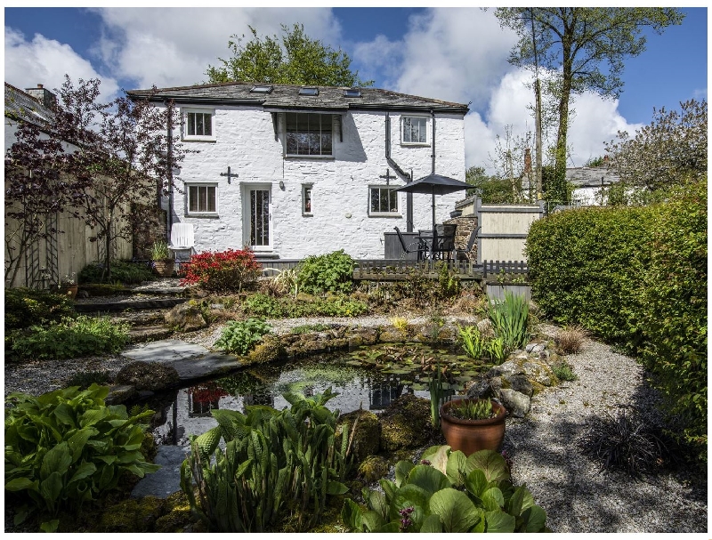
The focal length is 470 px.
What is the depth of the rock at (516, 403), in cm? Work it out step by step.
Edge pixels: (498, 397), (530, 397)
Physical size ≈ 28.2 cm
Size in the image = 530 - 498 = 32 px
Distance = focal length · physical size / size in the image = 470 · 28.2 / 32 = 414.2 cm
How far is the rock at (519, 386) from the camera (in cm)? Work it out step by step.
Edge pixels: (507, 378), (534, 390)
Physical size ≈ 27.7 cm
Size in the image = √((534 - 507)² + (390 - 378)²) = 30 px
Distance = focal length · physical size / size in the image = 470 · 27.7 / 30 = 434.0 cm
